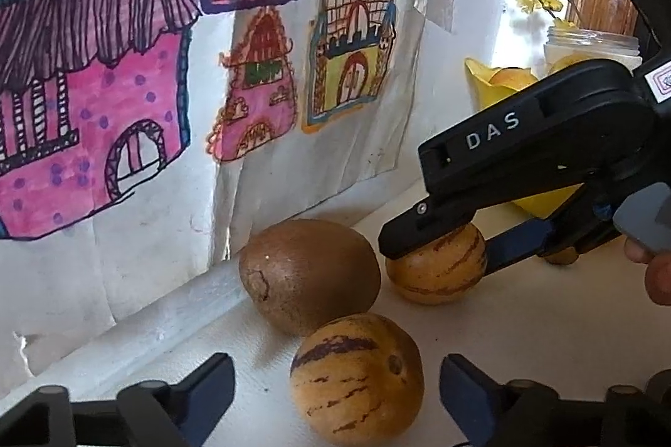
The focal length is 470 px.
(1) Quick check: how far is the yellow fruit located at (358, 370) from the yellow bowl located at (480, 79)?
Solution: approximately 278 mm
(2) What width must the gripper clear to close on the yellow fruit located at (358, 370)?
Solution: approximately 47 mm
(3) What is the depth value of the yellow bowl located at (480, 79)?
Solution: approximately 336 mm
